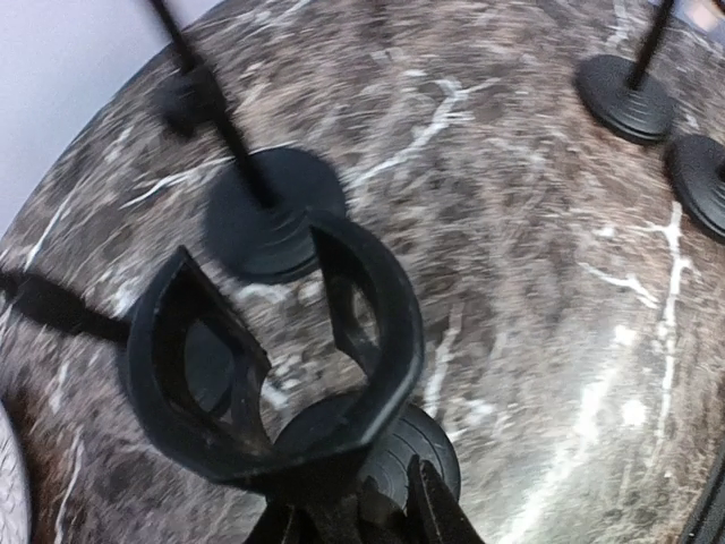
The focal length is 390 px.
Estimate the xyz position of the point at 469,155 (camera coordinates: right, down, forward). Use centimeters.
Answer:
(9.0, -9.1, 28.4)

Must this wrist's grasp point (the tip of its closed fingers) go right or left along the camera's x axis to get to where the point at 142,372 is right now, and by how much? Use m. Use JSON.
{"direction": "left", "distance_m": 0.040}

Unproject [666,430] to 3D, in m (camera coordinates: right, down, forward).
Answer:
(0.216, 0.108, 0.192)

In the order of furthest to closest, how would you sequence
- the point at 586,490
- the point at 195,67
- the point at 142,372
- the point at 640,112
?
the point at 640,112 > the point at 586,490 > the point at 195,67 > the point at 142,372

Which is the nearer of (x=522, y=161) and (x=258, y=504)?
(x=258, y=504)

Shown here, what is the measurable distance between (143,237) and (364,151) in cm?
19.8

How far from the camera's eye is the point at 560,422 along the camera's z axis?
8.24 inches

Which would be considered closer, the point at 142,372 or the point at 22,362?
the point at 142,372

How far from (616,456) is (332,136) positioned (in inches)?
12.58

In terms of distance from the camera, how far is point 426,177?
0.282m

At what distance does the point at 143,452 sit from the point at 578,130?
17.02 inches

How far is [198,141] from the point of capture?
1.072 ft

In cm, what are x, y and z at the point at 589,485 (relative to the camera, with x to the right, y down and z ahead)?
(15.1, 13.5, 19.1)

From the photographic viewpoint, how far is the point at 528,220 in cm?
25.9

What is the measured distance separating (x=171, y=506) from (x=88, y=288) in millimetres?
196

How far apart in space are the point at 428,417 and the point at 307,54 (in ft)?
1.139

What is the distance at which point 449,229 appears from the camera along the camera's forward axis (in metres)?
0.265

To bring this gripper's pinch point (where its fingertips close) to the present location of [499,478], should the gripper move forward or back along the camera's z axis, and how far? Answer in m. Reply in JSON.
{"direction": "forward", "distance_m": 0.111}

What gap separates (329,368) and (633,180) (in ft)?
0.935

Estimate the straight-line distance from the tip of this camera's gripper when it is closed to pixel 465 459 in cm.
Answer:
14.7

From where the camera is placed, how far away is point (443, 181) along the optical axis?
0.279 metres

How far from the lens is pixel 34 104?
1.045ft

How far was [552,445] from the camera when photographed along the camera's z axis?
0.205 meters

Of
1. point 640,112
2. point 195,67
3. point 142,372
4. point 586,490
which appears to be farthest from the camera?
point 640,112

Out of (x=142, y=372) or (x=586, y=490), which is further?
(x=586, y=490)

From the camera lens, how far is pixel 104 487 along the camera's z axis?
22.6 centimetres

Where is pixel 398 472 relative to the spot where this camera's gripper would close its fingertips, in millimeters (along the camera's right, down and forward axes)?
(23, 57, 105)
